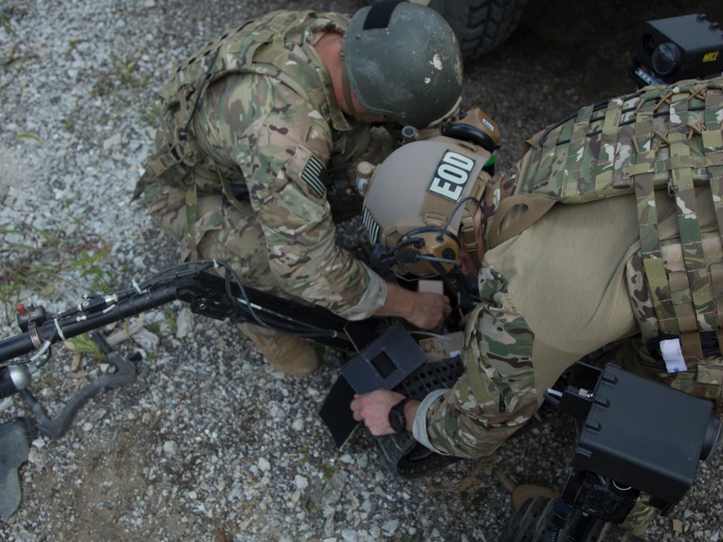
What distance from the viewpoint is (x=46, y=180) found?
369 cm

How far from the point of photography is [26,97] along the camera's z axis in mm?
3984

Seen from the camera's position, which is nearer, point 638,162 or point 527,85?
point 638,162

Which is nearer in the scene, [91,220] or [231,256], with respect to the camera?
[231,256]

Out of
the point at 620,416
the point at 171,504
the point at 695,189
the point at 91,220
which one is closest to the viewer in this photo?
the point at 620,416

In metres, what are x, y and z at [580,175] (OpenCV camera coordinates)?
(0.59, -0.26, 1.91)

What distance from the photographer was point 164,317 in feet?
10.7

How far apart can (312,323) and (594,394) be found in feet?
5.02

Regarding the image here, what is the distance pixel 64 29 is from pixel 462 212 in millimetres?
3170

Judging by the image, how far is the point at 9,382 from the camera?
7.36 feet

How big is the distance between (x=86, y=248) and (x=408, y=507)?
1995 mm

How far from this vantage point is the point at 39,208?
11.8ft

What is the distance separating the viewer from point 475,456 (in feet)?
7.55

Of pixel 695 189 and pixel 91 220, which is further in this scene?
pixel 91 220

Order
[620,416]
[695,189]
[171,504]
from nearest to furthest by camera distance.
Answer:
[620,416] < [695,189] < [171,504]

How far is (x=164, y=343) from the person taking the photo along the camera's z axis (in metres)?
3.20

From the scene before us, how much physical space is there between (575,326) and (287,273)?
1.06 m

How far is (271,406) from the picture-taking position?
3.03m

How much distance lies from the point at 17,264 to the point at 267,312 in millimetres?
1479

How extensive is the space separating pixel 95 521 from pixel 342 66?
6.54ft

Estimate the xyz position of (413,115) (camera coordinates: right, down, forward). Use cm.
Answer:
(18, -53, 242)

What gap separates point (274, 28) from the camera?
259cm

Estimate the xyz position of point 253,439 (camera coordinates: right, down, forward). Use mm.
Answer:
(-455, 709, 2946)
